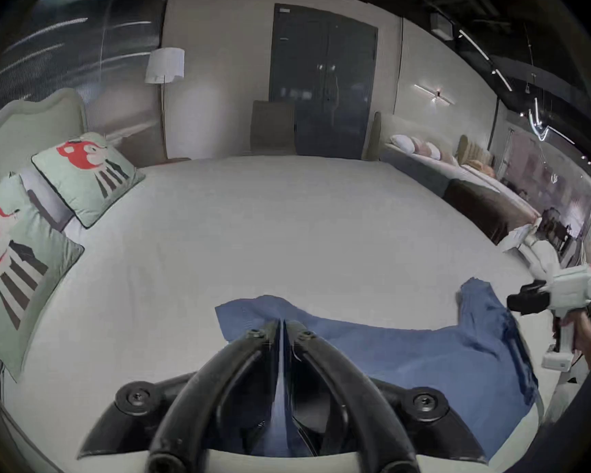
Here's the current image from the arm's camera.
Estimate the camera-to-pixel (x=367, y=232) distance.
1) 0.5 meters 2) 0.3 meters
1
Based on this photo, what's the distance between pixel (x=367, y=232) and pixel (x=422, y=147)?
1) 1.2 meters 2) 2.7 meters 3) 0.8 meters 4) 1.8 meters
2
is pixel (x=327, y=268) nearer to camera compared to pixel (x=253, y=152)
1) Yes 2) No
1
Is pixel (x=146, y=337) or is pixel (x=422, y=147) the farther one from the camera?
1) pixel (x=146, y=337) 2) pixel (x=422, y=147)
2
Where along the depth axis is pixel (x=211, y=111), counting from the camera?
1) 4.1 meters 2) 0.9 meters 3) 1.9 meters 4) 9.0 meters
3
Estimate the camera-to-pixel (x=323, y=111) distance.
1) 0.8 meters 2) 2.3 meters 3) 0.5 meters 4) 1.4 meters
2
